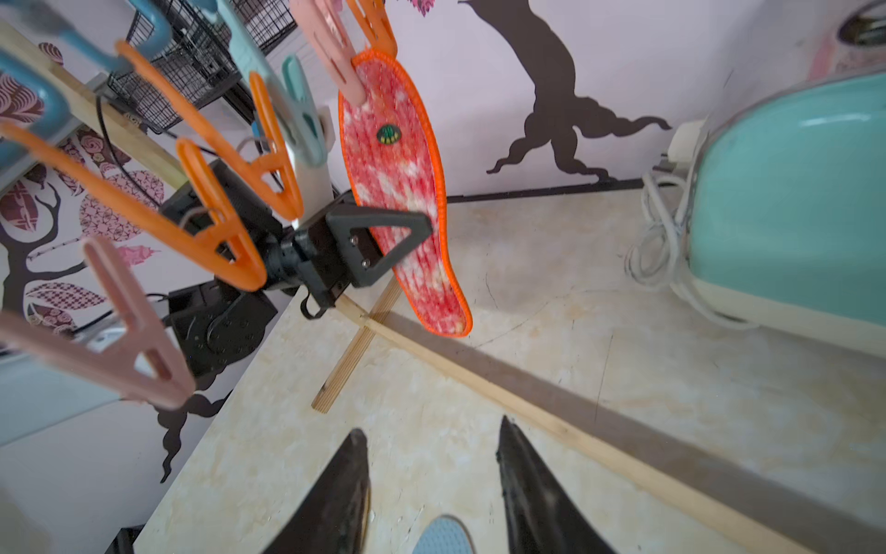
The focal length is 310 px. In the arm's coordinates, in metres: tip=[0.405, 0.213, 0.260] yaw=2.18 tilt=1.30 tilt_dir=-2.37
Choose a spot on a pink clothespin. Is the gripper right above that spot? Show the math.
Pink clothespin: pixel (343, 71)
Where the gripper would land: (587, 543)
Error right in the image ≈ -0.022 m
Error up in the image ≈ 0.175 m
Image right, in the arm's axes = (cos(yaw), sin(yaw)) = (cos(2.18), sin(2.18)) = (-0.572, 0.820)
Image up, in the arm's axes = (-sin(yaw), cos(yaw)) = (-0.820, -0.572)
Move = error right * image right + error up * image up = -0.022 * (-0.572, 0.820) + 0.175 * (-0.820, -0.572) = (-0.131, -0.118) m
New position = tip + move = (0.405, 0.213) + (-0.131, -0.118) = (0.274, 0.095) m
Length of the move = sqrt((-0.131)^2 + (-0.118)^2) = 0.176 m
Lined up (within 0.02 m)? 0.176 >= 0.02, so no
